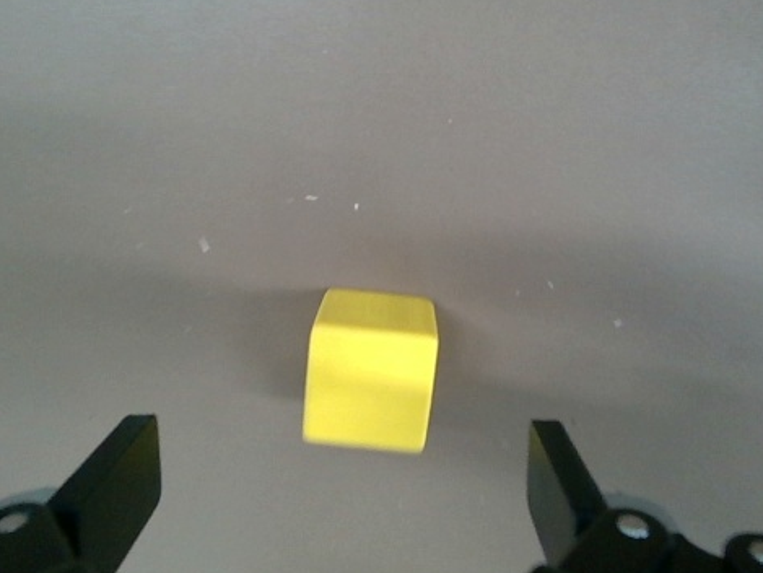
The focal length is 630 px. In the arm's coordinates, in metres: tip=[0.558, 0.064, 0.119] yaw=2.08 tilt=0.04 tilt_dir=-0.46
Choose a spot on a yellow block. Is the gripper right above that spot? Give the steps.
Yellow block: at (374, 341)
Spot straight below the gripper: (369, 328)
Error right in the image ≈ 0.003 m
Error up in the image ≈ -0.004 m
Image right, in the arm's axes = (cos(yaw), sin(yaw)) = (cos(2.08), sin(2.08)) = (-0.487, 0.873)
Image up, in the arm's axes = (-sin(yaw), cos(yaw)) = (-0.873, -0.487)
Move = error right * image right + error up * image up = 0.003 * (-0.487, 0.873) + (-0.004) * (-0.873, -0.487) = (0.002, 0.005) m
New position = tip + move = (0.558, 0.064) + (0.002, 0.005) = (0.560, 0.069) m
Distance to move = sqrt(0.002^2 + 0.005^2) = 0.005 m
Lined up (within 0.02 m)? 0.005 < 0.02, so yes
